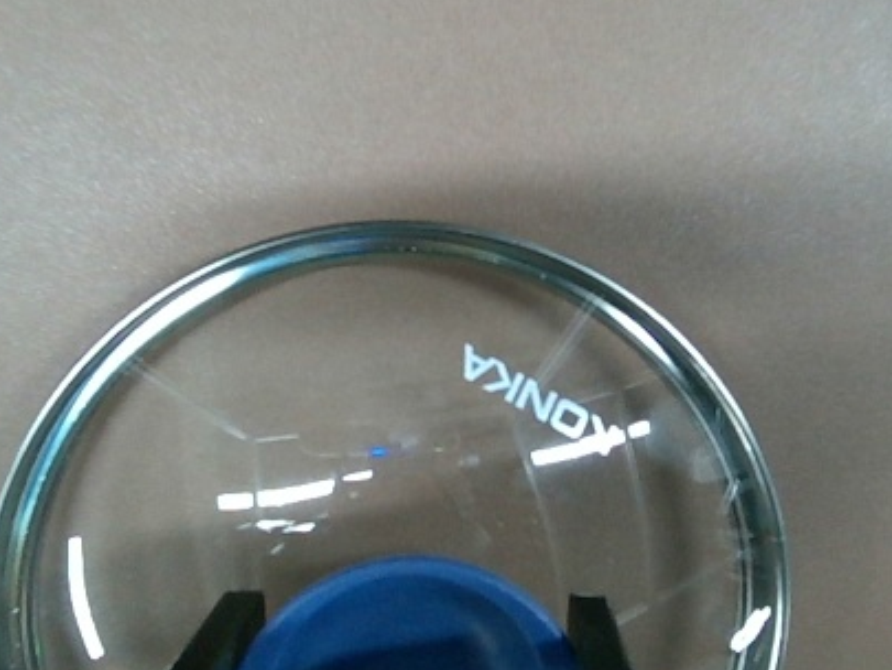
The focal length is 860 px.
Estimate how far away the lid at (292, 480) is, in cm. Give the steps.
Physical span ≈ 16.1 cm
Endpoints: (10, 479), (770, 483)
Span in pixels = √((770 - 10)² + (483 - 479)²) = 760 px
Distance = focal length · physical span / span in pixels = 860 · 16.1 / 760 = 18.2 cm
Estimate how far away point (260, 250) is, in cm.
17.8
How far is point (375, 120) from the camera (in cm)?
18.6
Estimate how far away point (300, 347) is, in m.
0.179
